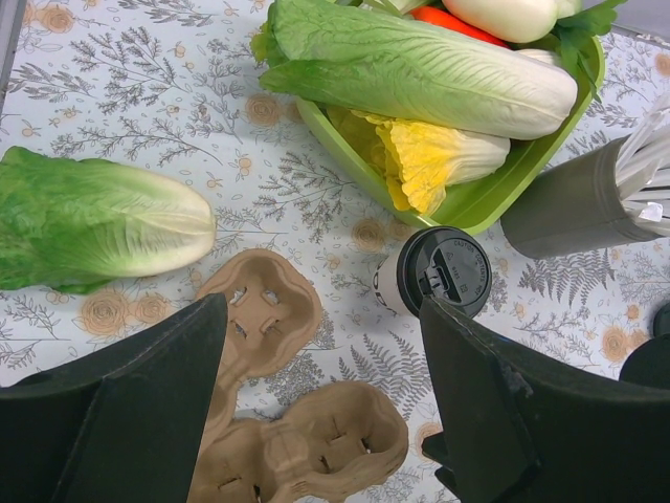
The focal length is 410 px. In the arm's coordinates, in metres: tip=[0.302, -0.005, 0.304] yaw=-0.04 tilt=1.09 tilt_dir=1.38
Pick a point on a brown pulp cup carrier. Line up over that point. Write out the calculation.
Brown pulp cup carrier: at (338, 442)
Going straight down, the gripper lands at: (247, 323)
Offset right in the image ≈ 0.091 m
Offset up in the image ≈ -0.113 m
Image right, in the arm's axes = (cos(yaw), sin(yaw)) = (cos(-0.04), sin(-0.04)) = (0.999, -0.040)
Image up, in the arm's axes = (-sin(yaw), cos(yaw)) = (0.040, 0.999)
Move = offset right × image right + offset up × image up = 0.091 × (0.999, -0.040) + (-0.113) × (0.040, 0.999) = (0.086, -0.117) m
Goal = tip + move = (0.302, -0.005) + (0.086, -0.117) = (0.388, -0.122) m
Length of the move = √(0.086² + (-0.117)²) = 0.145 m
Already lined up (within 0.02 m)? 0.145 ≥ 0.02, so no
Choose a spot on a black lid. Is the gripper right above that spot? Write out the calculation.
Black lid: at (443, 264)
Going straight down, the gripper lands at: (247, 323)
Offset right in the image ≈ 0.153 m
Offset up in the image ≈ 0.049 m
Image right, in the arm's axes = (cos(yaw), sin(yaw)) = (cos(-0.04), sin(-0.04)) = (0.999, -0.040)
Image up, in the arm's axes = (-sin(yaw), cos(yaw)) = (0.040, 0.999)
Move = offset right × image right + offset up × image up = 0.153 × (0.999, -0.040) + 0.049 × (0.040, 0.999) = (0.155, 0.043) m
Goal = tip + move = (0.302, -0.005) + (0.155, 0.043) = (0.457, 0.038) m
Length of the move = √(0.155² + 0.043²) = 0.161 m
Lined up (within 0.02 m)? 0.161 ≥ 0.02, so no
